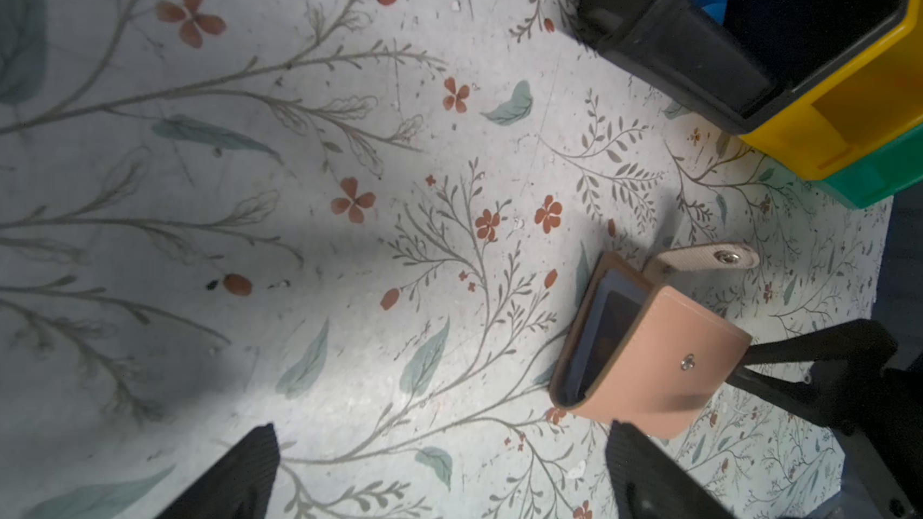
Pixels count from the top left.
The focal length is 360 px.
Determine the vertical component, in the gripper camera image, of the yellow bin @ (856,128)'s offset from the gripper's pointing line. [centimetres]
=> 4.2 up
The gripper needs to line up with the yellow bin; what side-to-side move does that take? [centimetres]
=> 26.3 to the right
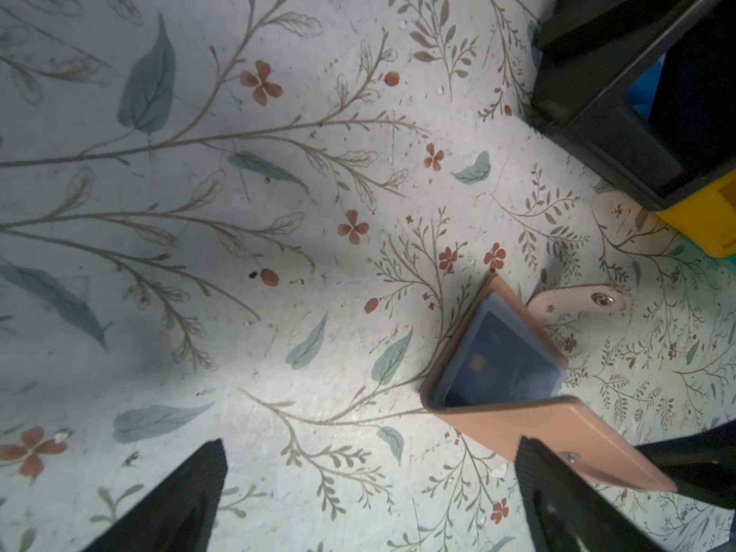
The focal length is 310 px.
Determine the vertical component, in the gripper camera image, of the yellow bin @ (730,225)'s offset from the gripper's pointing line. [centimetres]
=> 1.7 up
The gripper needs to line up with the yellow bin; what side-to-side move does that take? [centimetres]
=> 26.7 to the right
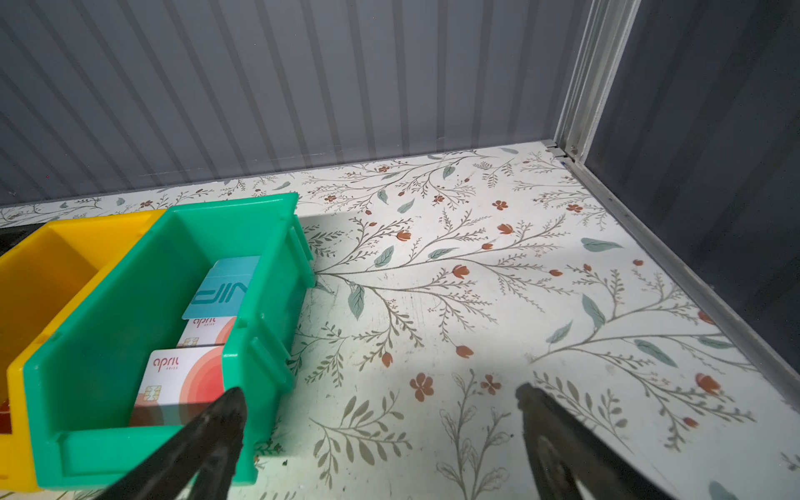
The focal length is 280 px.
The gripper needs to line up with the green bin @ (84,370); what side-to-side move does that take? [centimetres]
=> 18.1 to the left
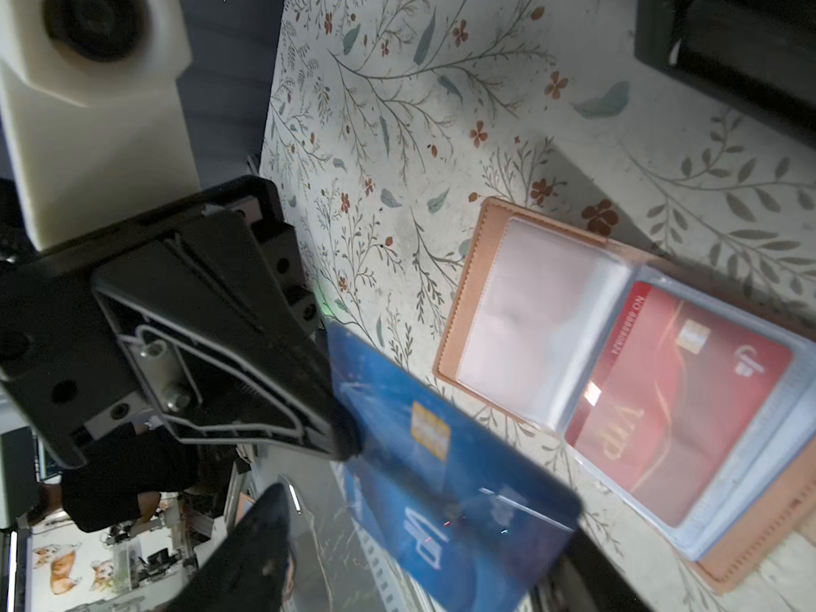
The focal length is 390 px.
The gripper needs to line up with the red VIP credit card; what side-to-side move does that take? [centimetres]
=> 10.8 to the right
